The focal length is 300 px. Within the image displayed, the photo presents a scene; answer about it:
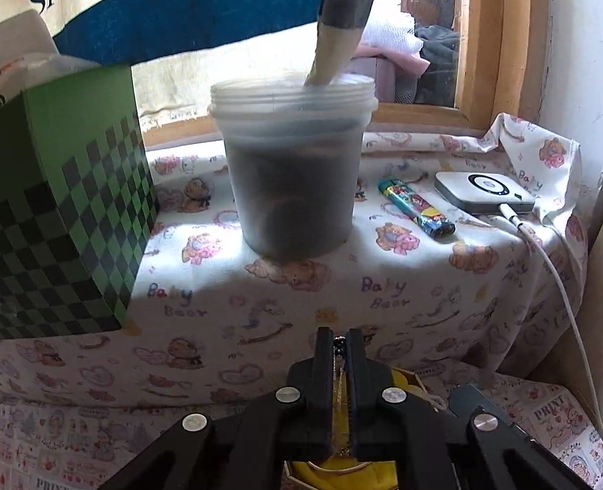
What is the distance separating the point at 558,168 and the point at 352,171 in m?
0.222

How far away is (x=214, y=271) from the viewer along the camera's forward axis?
0.565 feet

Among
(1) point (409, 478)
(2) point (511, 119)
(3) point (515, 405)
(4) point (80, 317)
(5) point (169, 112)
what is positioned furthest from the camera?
(2) point (511, 119)

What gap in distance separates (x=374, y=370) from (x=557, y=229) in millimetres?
238

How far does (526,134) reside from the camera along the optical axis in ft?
0.735

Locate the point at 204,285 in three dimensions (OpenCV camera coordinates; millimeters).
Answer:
(-57, 23, 166)

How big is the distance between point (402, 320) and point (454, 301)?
0.042 m

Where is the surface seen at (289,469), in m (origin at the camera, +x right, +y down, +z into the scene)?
(-0.013, 0.153, 0.163)

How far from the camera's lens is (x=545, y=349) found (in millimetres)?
257

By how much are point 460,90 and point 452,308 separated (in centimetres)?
25.5

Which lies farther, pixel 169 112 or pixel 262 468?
pixel 169 112

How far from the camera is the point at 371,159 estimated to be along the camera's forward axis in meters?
0.251

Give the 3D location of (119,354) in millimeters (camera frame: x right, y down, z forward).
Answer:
(-137, 78, 181)

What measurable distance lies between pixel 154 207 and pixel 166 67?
0.364 ft

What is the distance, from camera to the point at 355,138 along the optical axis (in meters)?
0.153

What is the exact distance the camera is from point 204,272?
0.172 m

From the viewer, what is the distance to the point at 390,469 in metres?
0.157

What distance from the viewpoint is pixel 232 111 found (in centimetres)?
12.8

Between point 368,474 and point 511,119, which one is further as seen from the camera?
point 511,119

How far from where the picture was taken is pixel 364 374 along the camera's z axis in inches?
3.40

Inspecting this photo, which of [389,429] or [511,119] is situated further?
[511,119]

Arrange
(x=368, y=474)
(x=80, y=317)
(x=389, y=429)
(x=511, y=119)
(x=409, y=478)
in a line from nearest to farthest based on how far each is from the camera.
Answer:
(x=409, y=478), (x=389, y=429), (x=80, y=317), (x=368, y=474), (x=511, y=119)

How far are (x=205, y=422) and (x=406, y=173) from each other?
0.254m
